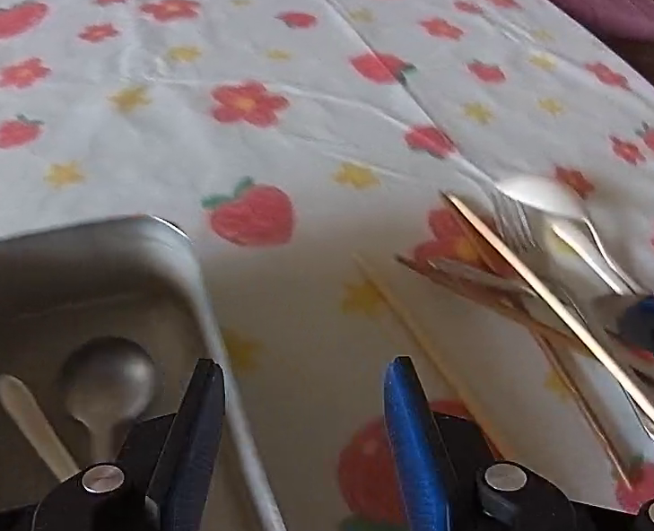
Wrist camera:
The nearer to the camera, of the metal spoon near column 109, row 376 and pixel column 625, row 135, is the metal spoon near column 109, row 376.
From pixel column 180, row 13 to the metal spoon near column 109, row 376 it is 0.359 meters.
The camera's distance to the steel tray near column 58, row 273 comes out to 0.229 meters.
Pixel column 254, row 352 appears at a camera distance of 0.254 meters.
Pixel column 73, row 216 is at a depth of 0.288 meters.
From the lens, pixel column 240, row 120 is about 0.362 meters away.
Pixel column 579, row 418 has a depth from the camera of 0.253 meters.
